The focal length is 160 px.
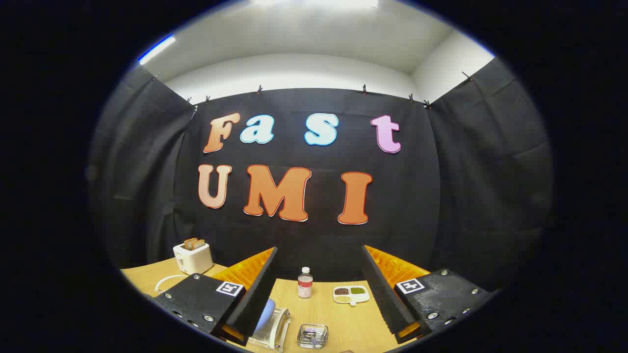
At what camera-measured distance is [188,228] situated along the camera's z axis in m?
0.774

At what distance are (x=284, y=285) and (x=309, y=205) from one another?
1.552 feet

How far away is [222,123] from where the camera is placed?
2.881ft

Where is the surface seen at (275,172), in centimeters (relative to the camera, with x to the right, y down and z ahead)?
(-21.8, -6.1, 79.9)

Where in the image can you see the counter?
(338,323)

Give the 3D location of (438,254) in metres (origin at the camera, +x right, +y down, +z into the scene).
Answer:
(0.707, 0.481, 0.646)

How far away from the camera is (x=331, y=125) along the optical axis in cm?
85.1

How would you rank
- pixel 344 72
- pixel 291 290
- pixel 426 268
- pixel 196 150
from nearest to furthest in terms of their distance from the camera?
pixel 291 290
pixel 426 268
pixel 196 150
pixel 344 72

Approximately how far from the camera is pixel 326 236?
2.431 feet

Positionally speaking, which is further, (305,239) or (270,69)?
(270,69)

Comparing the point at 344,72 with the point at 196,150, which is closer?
the point at 196,150

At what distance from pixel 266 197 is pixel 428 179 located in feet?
2.978

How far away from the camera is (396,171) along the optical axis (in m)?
0.794

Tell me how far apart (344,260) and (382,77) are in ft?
5.516

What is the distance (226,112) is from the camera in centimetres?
89.9

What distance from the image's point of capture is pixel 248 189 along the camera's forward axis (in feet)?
2.594

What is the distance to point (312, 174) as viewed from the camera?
2.599ft

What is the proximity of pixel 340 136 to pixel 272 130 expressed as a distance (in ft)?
1.279
